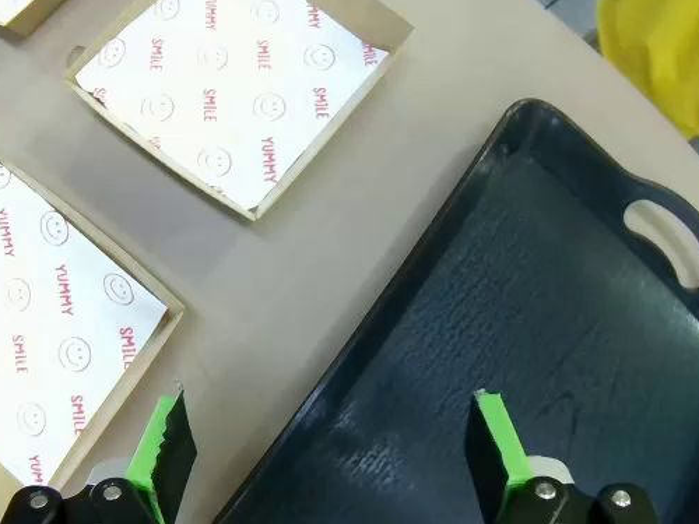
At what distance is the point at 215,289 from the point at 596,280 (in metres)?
0.22

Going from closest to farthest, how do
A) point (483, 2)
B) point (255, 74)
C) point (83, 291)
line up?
point (83, 291), point (255, 74), point (483, 2)

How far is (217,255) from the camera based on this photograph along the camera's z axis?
25.0 centimetres

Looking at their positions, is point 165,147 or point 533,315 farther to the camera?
point 533,315

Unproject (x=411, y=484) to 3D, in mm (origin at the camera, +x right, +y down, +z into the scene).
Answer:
(33, 113, 241)

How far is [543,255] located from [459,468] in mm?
128

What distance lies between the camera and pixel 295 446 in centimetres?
23.2

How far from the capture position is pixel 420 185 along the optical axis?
0.28 m

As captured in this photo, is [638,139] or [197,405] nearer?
[197,405]

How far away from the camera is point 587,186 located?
0.951ft

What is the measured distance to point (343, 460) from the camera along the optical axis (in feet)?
0.78

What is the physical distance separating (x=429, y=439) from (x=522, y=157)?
17.1 centimetres

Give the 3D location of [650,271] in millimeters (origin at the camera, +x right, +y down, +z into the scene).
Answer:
(200, 6, 295)

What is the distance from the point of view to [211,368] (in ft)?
0.79

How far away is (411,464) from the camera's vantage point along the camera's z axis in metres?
0.24

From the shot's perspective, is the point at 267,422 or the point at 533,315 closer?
the point at 267,422

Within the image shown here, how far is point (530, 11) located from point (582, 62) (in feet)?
0.17

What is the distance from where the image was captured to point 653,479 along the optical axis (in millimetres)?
272

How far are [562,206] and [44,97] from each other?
0.32m

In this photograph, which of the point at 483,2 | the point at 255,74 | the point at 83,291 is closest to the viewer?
the point at 83,291

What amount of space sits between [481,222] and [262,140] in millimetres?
127

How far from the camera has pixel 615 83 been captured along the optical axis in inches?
12.77

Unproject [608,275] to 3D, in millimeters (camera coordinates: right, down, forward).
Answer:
(161, 8, 287)
